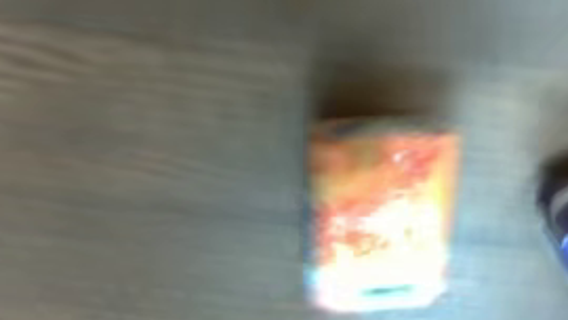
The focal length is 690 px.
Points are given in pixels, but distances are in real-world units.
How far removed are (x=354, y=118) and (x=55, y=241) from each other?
5.95 inches

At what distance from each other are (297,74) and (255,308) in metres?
0.117

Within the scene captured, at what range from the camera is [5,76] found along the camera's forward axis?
0.298 meters

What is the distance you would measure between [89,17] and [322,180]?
11.1cm

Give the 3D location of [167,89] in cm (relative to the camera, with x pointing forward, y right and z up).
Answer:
(28.6, -4.5, 2.9)

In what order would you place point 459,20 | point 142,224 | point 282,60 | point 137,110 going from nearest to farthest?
point 459,20 → point 282,60 → point 137,110 → point 142,224

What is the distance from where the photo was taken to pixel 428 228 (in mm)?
262

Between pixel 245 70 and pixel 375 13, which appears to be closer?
pixel 375 13

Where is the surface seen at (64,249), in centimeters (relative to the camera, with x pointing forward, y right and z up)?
(33.1, -9.6, -4.0)

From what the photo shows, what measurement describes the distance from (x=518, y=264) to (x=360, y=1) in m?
0.135

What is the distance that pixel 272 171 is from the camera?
11.58 inches

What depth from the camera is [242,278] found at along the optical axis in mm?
321

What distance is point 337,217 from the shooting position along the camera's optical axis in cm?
25.7

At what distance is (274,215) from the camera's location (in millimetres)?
303

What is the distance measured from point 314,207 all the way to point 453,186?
6.2 centimetres

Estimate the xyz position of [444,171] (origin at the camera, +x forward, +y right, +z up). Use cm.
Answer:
(27.8, 6.7, -0.5)

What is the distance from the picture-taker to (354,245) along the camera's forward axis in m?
0.260

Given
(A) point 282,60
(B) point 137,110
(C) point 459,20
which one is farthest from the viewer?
(B) point 137,110

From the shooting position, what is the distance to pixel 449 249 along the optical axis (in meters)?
0.295

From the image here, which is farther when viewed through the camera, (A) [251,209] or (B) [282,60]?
(A) [251,209]

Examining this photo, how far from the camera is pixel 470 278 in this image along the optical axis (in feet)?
0.983

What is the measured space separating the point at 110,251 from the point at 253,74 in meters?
0.111

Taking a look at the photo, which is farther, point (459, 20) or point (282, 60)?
point (282, 60)
